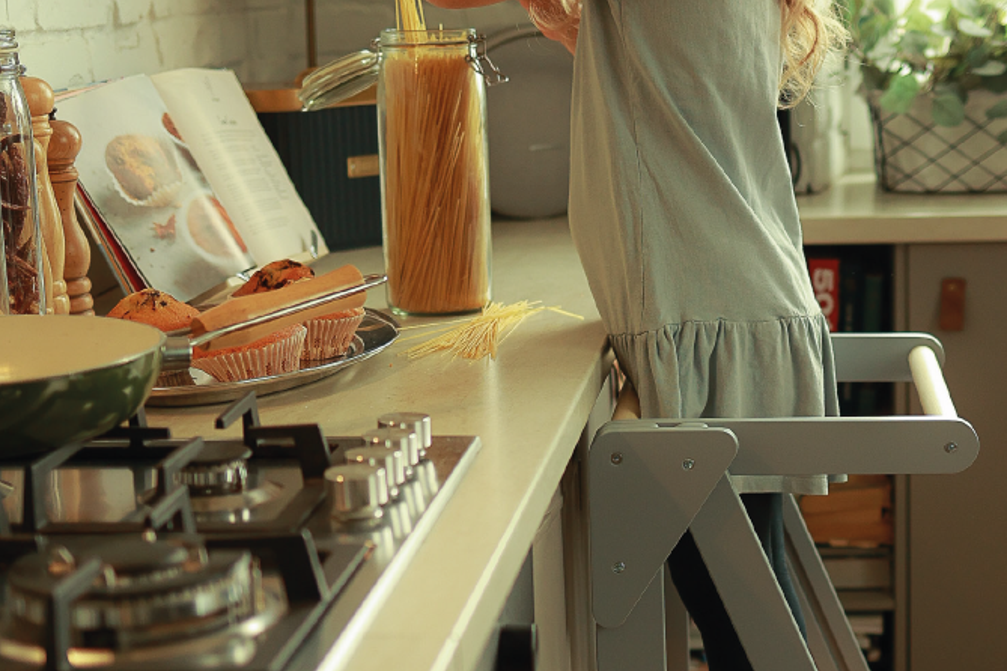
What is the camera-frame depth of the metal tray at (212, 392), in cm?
111.9
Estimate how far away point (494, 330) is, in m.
1.322
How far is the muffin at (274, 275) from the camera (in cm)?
133.5
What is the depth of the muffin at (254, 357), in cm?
113.6
